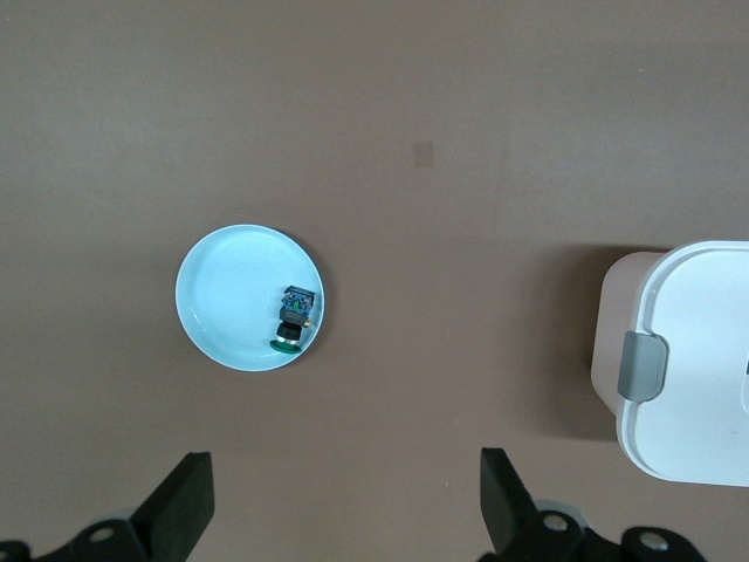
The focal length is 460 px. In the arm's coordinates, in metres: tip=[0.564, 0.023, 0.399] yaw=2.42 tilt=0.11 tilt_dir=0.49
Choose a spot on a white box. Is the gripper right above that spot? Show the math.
White box: at (689, 363)
Spot straight below the gripper: (382, 273)
Gap right in the picture ≈ 0.284 m
Gap up in the picture ≈ -0.059 m
Picture right, in the arm's axes = (cos(yaw), sin(yaw)) = (cos(2.42), sin(2.42)) = (-0.751, 0.661)
Picture up, in the arm's axes = (-sin(yaw), cos(yaw)) = (-0.661, -0.751)
Move = gap right · picture right + gap up · picture up = 0.284 · (-0.751, 0.661) + (-0.059) · (-0.661, -0.751) = (-0.174, 0.232) m
Target = tip + move = (0.564, 0.023) + (-0.174, 0.232) = (0.390, 0.255) m
Length of the move = √((-0.174)² + 0.232²) = 0.290 m
Lined up (within 0.02 m)? 0.290 ≥ 0.02, so no
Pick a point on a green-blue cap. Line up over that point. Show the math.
Green-blue cap: at (295, 317)
Spot straight below the gripper: (382, 273)
Gap right in the picture ≈ -0.105 m
Gap up in the picture ≈ -0.047 m
Picture right, in the arm's axes = (cos(yaw), sin(yaw)) = (cos(2.42), sin(2.42)) = (-0.751, 0.661)
Picture up, in the arm's axes = (-sin(yaw), cos(yaw)) = (-0.661, -0.751)
Move = gap right · picture right + gap up · picture up = -0.105 · (-0.751, 0.661) + (-0.047) · (-0.661, -0.751) = (0.110, -0.034) m
Target = tip + move = (0.564, 0.023) + (0.110, -0.034) = (0.674, -0.011) m
Length of the move = √(0.110² + (-0.034)²) = 0.115 m
Lined up before the move (within 0.02 m)? 0.115 ≥ 0.02, so no
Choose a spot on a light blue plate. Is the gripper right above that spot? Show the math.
Light blue plate: at (229, 299)
Spot straight below the gripper: (382, 273)
Gap right in the picture ≈ -0.194 m
Gap up in the picture ≈ -0.029 m
Picture right, in the arm's axes = (cos(yaw), sin(yaw)) = (cos(2.42), sin(2.42)) = (-0.751, 0.661)
Picture up, in the arm's axes = (-sin(yaw), cos(yaw)) = (-0.661, -0.751)
Move = gap right · picture right + gap up · picture up = -0.194 · (-0.751, 0.661) + (-0.029) · (-0.661, -0.751) = (0.165, -0.106) m
Target = tip + move = (0.564, 0.023) + (0.165, -0.106) = (0.729, -0.083) m
Length of the move = √(0.165² + (-0.106)²) = 0.196 m
Lined up (within 0.02 m)? 0.196 ≥ 0.02, so no
